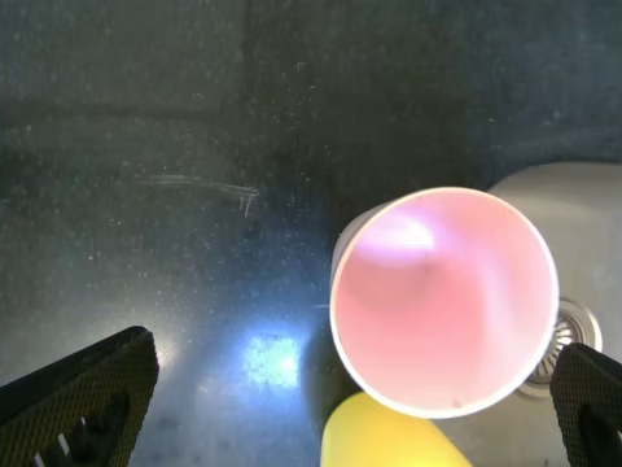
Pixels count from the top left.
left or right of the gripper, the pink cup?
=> right
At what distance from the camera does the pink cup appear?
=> roughly 0.211 metres
